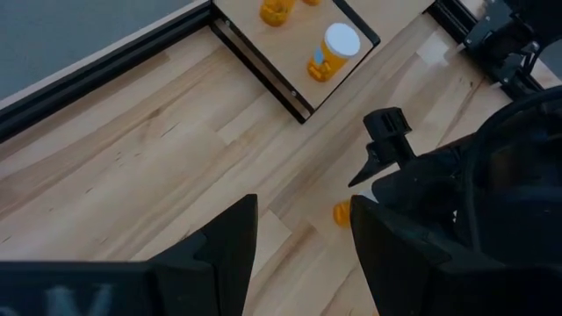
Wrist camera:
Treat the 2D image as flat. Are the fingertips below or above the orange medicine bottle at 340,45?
Below.
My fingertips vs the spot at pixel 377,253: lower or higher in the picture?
Higher.
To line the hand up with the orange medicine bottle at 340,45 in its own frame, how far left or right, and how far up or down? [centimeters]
Right: 5.6 cm / up: 7.0 cm.
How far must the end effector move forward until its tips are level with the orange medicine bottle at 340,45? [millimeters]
260 mm.
